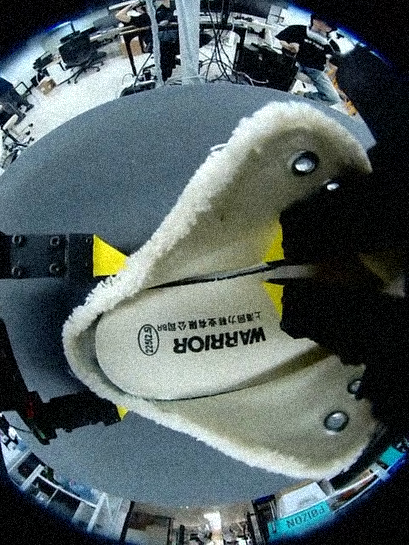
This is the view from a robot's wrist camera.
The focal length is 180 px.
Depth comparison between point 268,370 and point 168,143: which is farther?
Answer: Point 168,143 is the more distant one.
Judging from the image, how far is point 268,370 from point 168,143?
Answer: Estimated: 17.8 centimeters.
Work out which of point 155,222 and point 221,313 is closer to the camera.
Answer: It looks like point 221,313 is nearer.
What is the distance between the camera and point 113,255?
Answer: Around 8.5 centimeters.
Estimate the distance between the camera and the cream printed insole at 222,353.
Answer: Close to 8.8 centimeters.
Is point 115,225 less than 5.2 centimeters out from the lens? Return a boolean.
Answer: false
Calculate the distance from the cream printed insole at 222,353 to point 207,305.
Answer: 2.7 centimeters or so.
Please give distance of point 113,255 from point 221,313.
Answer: About 6.4 centimeters apart.
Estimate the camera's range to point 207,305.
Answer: Point 207,305 sits about 9.4 centimeters away.
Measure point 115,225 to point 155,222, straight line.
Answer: It's about 3.0 centimeters.
